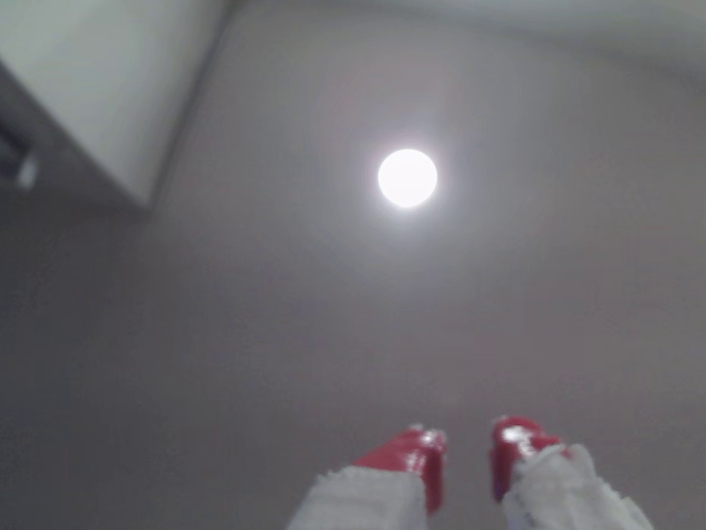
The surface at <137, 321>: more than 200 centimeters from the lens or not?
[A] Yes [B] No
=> [B]
